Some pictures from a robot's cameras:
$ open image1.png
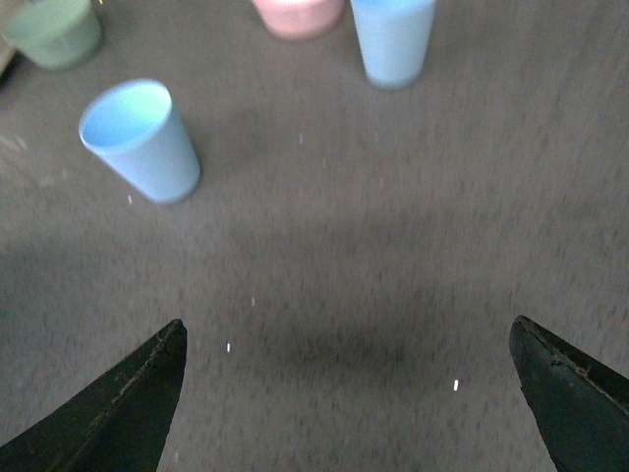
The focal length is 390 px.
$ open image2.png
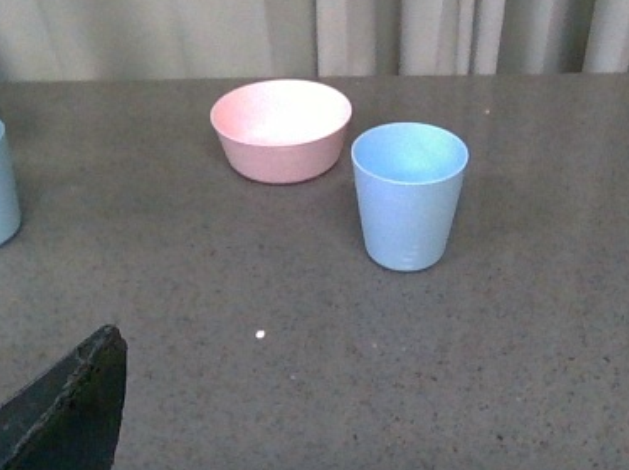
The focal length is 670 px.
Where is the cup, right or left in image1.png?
left
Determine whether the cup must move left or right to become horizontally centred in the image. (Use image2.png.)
left
